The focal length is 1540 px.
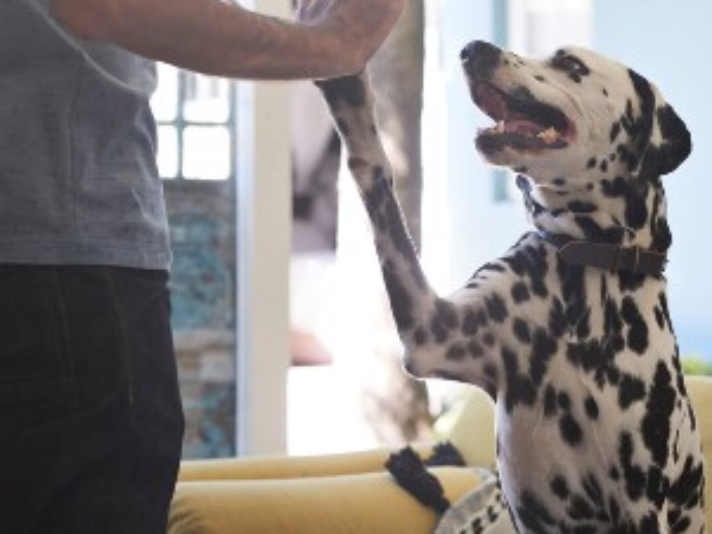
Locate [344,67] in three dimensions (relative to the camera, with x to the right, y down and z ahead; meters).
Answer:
(-0.01, -0.18, 1.36)

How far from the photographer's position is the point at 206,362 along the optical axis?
340cm

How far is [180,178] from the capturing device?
3.34m

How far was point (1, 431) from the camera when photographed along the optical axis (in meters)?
1.18

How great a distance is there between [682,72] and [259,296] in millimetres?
3749

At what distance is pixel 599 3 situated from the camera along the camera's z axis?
23.7ft

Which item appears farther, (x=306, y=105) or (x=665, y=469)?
(x=306, y=105)

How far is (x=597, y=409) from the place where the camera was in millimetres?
1675

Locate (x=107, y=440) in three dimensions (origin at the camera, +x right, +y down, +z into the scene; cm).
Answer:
(-19, 13, 118)

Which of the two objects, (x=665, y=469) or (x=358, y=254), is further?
(x=358, y=254)

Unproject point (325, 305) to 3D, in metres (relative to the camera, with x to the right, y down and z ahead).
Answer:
(-0.14, 0.17, 6.84)

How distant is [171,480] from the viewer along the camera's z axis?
1245mm

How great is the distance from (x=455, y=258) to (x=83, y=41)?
22.4 feet

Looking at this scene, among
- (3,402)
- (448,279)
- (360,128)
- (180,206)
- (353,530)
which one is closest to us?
(3,402)

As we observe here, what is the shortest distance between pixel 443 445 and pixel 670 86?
3.97 metres

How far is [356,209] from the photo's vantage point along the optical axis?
6.56 meters

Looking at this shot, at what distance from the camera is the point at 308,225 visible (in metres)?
5.11

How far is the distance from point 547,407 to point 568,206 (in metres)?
0.23

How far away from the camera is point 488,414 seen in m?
3.09

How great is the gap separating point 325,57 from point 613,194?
0.54 metres

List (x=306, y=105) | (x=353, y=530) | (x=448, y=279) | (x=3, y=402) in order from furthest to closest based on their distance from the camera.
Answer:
(x=448, y=279) → (x=306, y=105) → (x=353, y=530) → (x=3, y=402)

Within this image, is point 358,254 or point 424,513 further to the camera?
point 358,254

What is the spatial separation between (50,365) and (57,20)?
266 mm
